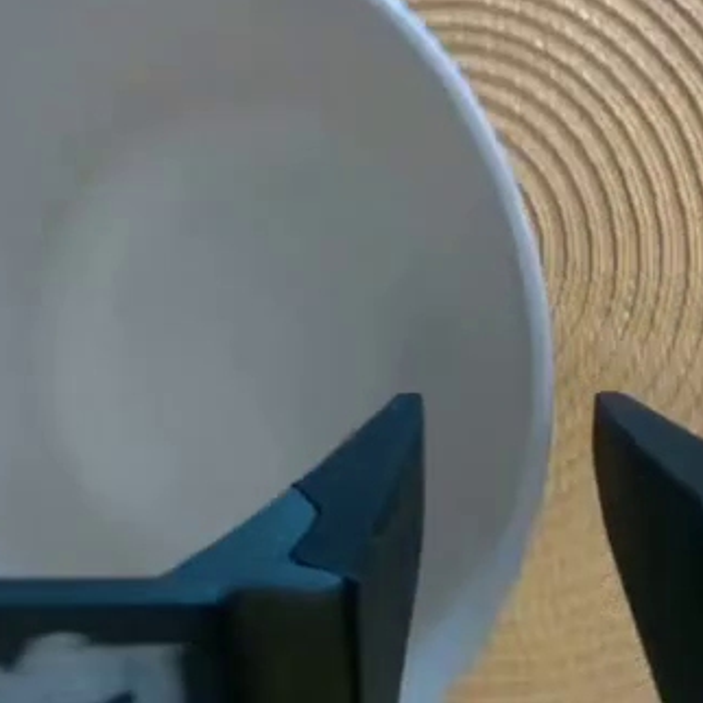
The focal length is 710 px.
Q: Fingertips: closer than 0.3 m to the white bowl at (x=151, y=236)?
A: yes
